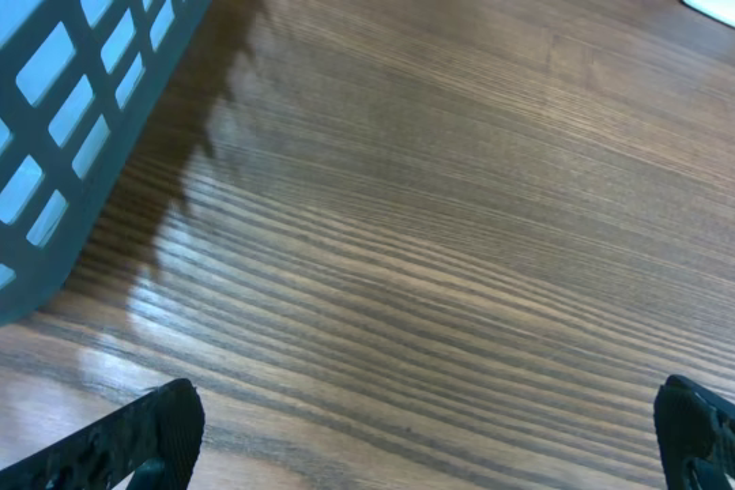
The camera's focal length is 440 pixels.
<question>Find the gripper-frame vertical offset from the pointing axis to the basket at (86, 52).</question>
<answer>66 mm up.</answer>
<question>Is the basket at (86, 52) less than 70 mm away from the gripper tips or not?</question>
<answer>No.</answer>
